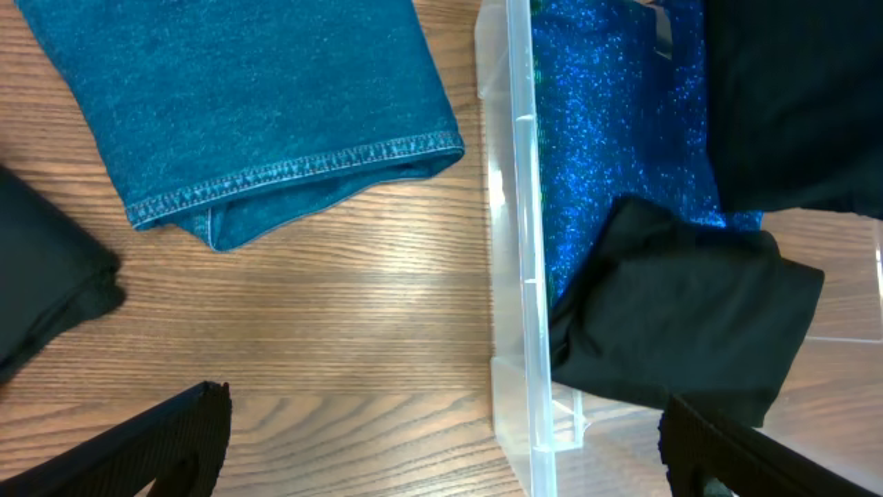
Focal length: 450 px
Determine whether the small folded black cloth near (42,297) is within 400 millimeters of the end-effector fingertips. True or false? True
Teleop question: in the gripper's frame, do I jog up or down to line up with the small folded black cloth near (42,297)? Down
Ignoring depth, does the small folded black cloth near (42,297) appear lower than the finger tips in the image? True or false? False
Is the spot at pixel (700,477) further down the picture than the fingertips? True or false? True
